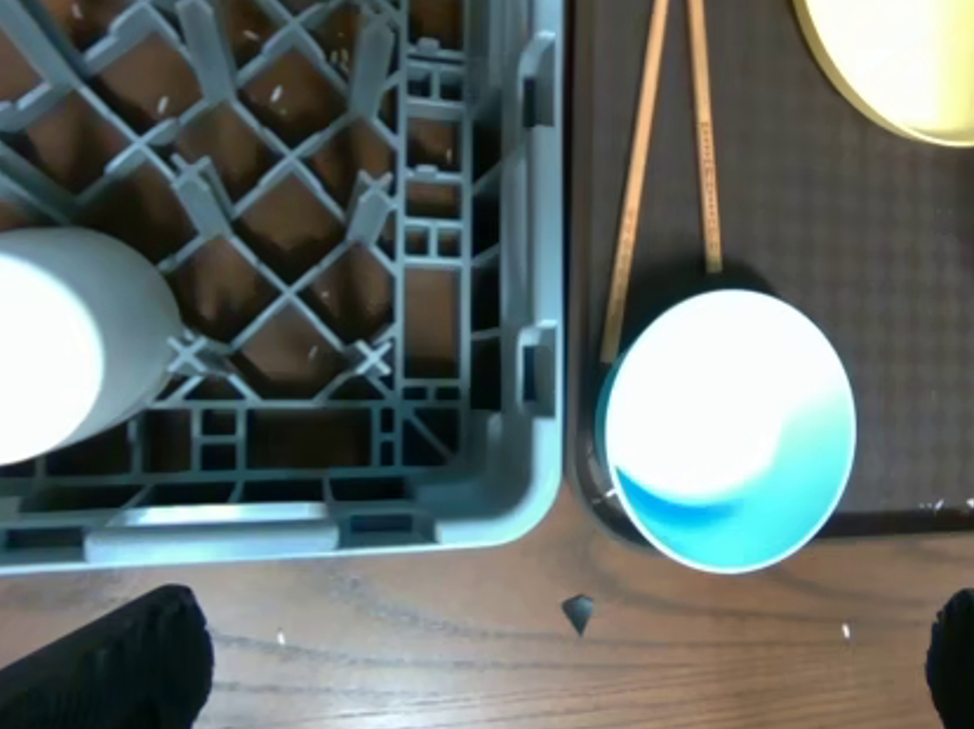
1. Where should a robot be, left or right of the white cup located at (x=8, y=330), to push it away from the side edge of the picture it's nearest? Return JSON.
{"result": "left"}
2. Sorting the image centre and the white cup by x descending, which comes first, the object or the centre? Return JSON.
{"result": "the centre"}
